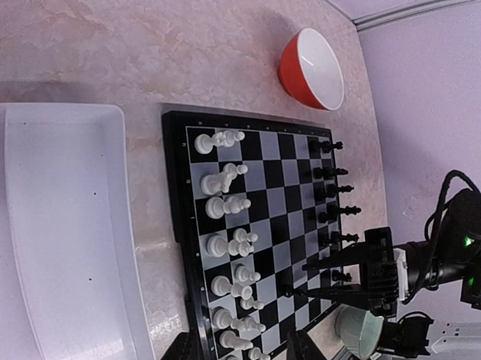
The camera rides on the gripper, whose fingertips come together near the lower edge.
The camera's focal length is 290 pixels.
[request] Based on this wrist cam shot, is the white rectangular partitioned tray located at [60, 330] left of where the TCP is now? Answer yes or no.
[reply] Yes
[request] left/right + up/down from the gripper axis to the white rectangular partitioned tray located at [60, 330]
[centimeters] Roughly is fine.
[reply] 13 centimeters left, 8 centimeters down
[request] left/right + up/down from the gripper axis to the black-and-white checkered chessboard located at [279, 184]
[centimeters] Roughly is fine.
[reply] 5 centimeters right, 4 centimeters down
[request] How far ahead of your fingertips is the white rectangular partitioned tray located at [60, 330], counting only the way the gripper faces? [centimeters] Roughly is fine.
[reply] Approximately 5 centimeters
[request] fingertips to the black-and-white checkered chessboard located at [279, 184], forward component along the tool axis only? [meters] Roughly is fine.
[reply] Approximately 0.24 meters
